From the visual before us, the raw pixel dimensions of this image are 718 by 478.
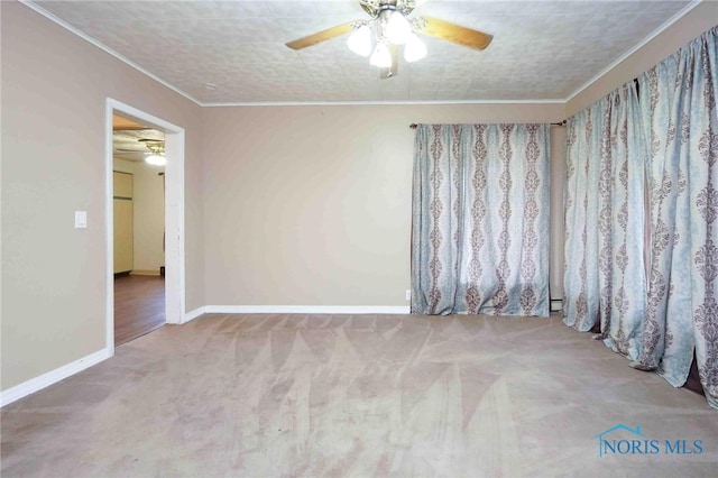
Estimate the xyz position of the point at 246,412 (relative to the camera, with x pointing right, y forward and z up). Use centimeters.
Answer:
(-67, 213, -103)

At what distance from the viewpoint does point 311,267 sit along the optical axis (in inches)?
173

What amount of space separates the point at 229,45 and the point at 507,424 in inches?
130

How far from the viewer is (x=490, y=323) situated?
3.93 metres

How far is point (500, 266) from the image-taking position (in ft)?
13.8

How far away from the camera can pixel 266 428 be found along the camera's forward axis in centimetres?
197

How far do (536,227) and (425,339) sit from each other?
6.39 feet

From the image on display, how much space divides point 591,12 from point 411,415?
9.42ft

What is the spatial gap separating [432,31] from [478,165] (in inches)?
89.7

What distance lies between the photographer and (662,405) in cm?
219

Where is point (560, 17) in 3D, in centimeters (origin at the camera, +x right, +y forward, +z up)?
(139, 249, 153)

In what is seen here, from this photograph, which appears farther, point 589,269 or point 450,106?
point 450,106

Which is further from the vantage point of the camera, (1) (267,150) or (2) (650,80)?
(1) (267,150)

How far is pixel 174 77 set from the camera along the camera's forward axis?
3.54m

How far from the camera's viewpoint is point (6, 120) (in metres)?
2.21

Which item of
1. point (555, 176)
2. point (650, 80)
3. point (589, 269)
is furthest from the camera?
point (555, 176)

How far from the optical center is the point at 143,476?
5.27 ft

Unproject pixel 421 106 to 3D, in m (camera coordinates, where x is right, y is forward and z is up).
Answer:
(0.74, 4.30, 1.58)

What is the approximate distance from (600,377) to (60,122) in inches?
167

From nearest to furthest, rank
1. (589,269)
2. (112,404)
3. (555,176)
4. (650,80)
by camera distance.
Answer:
(112,404) → (650,80) → (589,269) → (555,176)

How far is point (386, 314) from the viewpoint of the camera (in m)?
4.30

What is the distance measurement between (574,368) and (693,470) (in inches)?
44.2
